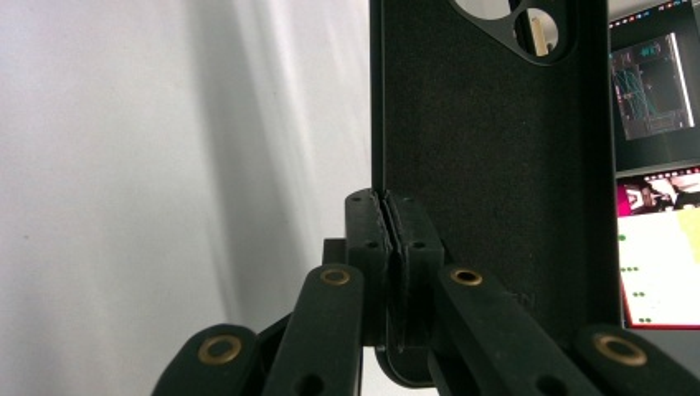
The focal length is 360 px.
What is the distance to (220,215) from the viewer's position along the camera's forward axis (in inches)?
5.12

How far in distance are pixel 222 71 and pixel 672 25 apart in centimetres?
183.7

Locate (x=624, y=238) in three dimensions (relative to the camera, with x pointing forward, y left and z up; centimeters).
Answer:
(142.8, -111.1, -15.9)

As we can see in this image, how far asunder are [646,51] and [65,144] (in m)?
1.872

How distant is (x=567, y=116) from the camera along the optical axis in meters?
0.173

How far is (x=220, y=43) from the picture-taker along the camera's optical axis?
0.144m

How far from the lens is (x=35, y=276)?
0.274 feet

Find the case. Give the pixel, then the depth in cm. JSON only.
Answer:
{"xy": [486, 165], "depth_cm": 16.1}

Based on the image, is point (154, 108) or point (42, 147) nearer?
point (42, 147)

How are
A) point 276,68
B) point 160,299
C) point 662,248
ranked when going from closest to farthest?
1. point 160,299
2. point 276,68
3. point 662,248

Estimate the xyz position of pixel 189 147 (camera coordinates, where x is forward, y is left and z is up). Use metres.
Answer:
(0.124, 0.055, 0.018)

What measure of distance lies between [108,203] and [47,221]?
0.015 meters

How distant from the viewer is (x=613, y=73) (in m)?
1.449

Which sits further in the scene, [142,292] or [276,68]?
[276,68]

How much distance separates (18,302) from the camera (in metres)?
0.080

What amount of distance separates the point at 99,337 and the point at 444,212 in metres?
0.125

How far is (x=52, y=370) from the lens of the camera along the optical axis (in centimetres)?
8.3

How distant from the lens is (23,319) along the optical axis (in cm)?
8.1
